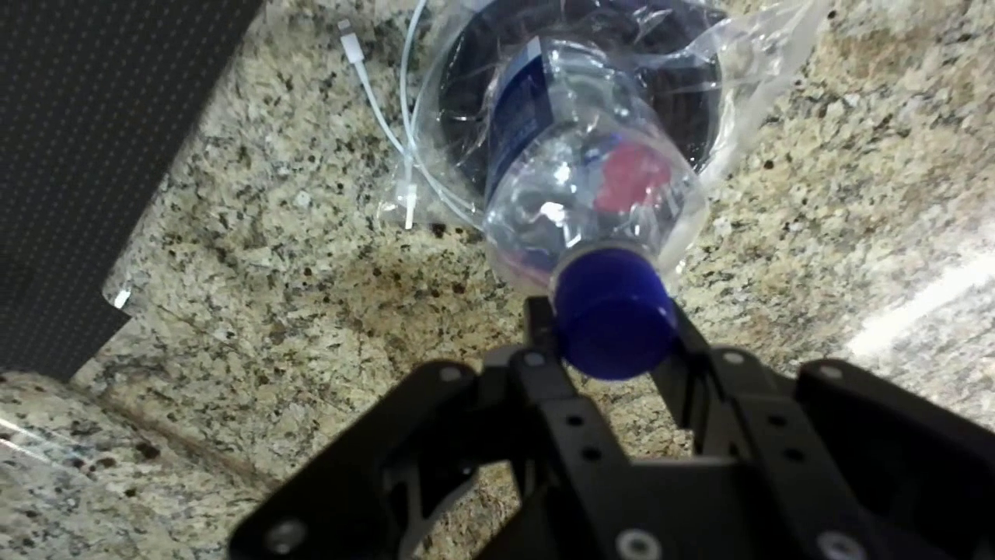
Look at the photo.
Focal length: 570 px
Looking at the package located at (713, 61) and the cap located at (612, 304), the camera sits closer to the cap.
